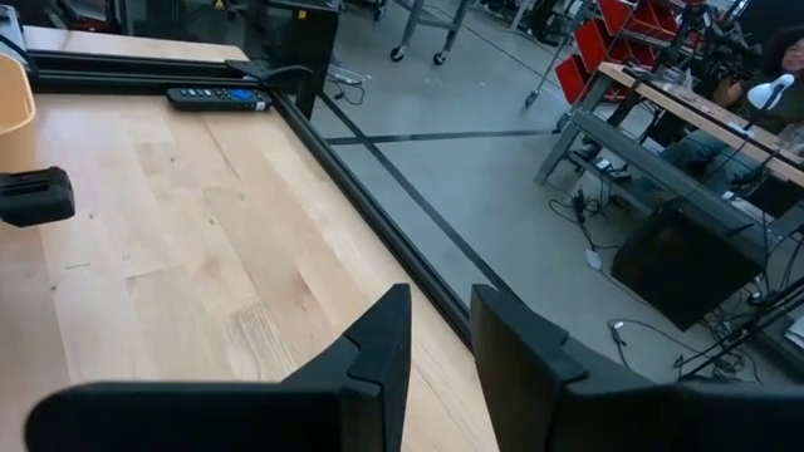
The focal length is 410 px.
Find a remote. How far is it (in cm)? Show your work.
Location: (191, 99)
Opposite edges: (168, 99), (270, 99)
Apparent span = 270 - 168 = 102 px
Actual span ≈ 13.5 cm
Distance from the camera = focal length × actual span / apparent span = 410 × 13.5 / 102 = 54.3 cm
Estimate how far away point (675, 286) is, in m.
2.030
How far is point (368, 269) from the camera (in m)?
0.440
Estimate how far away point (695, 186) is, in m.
2.100
